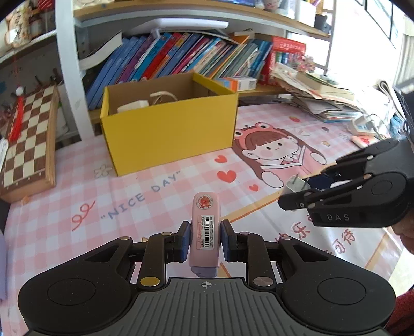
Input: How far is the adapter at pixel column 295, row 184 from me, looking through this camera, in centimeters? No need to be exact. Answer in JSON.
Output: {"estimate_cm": 20}
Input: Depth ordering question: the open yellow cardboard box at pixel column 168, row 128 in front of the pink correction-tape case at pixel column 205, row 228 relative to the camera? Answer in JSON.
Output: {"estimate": false}
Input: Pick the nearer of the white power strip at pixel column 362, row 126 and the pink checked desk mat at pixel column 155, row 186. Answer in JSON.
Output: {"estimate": "pink checked desk mat"}
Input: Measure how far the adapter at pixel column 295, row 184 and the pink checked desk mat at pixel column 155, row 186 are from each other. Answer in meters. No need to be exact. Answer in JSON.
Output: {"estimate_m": 0.22}
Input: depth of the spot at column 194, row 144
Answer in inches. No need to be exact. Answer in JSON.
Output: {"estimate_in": 14}
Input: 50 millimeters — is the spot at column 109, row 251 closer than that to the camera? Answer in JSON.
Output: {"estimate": false}
